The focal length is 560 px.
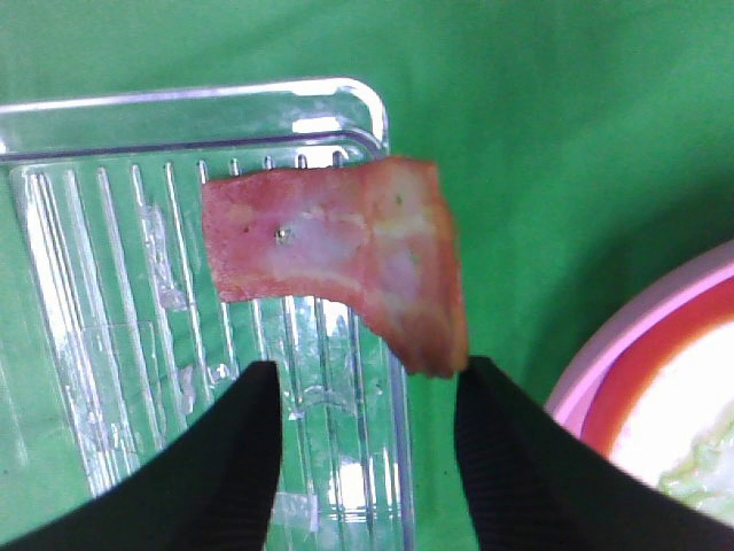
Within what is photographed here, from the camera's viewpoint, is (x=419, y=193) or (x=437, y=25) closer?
(x=419, y=193)

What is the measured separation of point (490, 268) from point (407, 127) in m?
0.053

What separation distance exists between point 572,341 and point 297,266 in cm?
9.6

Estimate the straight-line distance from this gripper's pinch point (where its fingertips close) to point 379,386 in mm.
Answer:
82

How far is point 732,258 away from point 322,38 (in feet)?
0.421

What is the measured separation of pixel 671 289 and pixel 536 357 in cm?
5.3

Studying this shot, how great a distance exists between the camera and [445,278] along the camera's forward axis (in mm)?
107

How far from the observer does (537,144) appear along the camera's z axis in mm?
175

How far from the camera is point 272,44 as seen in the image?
0.171 meters

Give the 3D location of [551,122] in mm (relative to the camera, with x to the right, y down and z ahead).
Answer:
(57, -39, 173)

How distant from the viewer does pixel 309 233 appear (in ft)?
0.609

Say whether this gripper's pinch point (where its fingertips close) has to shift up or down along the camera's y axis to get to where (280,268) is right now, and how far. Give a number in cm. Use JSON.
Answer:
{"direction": "up", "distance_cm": 2.6}

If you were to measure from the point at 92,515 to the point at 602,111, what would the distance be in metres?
0.164

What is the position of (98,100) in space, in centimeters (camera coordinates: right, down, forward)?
(-8.4, -4.7, 18.0)

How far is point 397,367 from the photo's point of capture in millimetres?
199

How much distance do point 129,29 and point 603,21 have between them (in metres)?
0.140

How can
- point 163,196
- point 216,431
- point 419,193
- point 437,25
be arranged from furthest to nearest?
point 163,196
point 437,25
point 419,193
point 216,431

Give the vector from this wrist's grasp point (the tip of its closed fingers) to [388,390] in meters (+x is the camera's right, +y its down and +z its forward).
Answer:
(0.008, 0.018, 0.081)

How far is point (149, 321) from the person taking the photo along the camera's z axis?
20.0 centimetres

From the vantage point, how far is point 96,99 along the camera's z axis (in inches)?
7.07

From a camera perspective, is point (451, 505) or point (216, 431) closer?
point (216, 431)

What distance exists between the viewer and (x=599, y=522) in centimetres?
6.4

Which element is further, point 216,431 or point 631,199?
point 631,199

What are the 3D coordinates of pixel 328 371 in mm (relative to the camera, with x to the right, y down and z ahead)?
(-13, 43, 201)

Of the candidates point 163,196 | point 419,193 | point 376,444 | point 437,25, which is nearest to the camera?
point 419,193

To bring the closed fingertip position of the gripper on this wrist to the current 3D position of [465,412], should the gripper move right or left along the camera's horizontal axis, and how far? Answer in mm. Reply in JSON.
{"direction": "right", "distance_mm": 21}

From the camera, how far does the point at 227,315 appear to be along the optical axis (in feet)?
0.649
